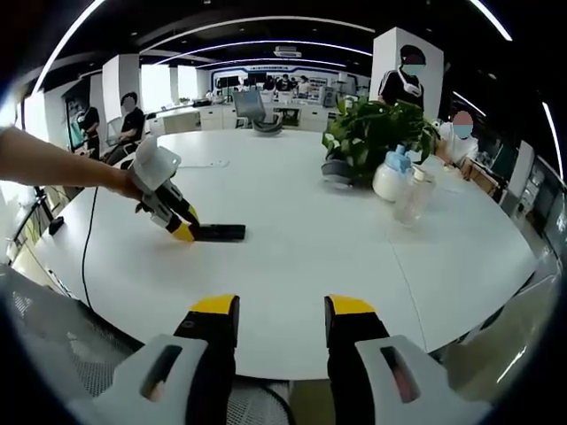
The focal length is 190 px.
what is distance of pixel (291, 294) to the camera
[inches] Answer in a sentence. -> The z-distance from the camera to pixel (291, 294) is 10.2 inches.
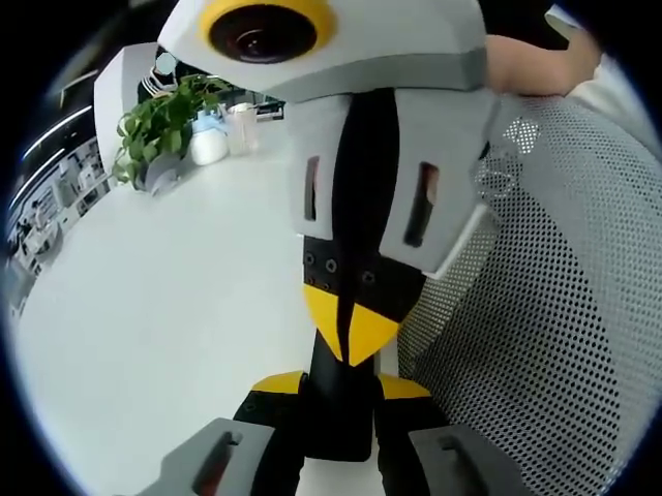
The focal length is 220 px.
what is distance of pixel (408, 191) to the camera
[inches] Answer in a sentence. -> The z-distance from the camera to pixel (408, 191) is 2.7 inches.
